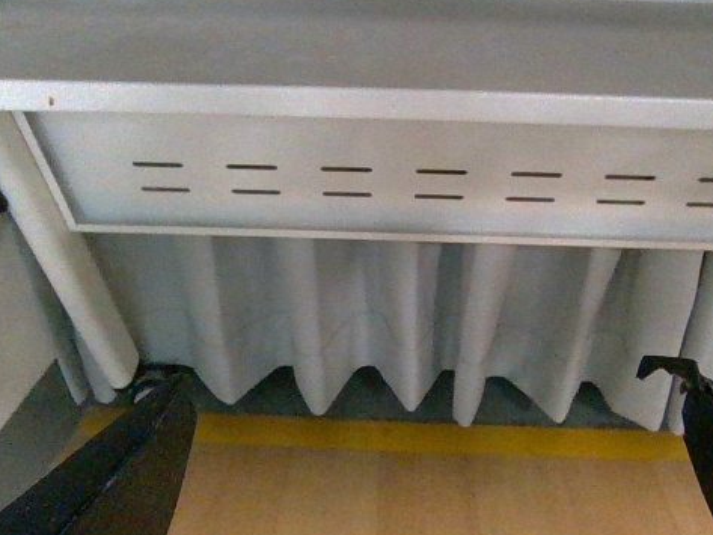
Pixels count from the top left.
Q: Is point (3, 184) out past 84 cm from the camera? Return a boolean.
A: False
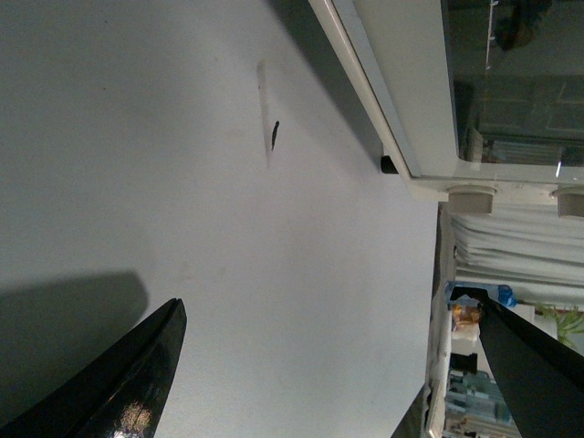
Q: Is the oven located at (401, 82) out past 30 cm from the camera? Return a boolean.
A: False
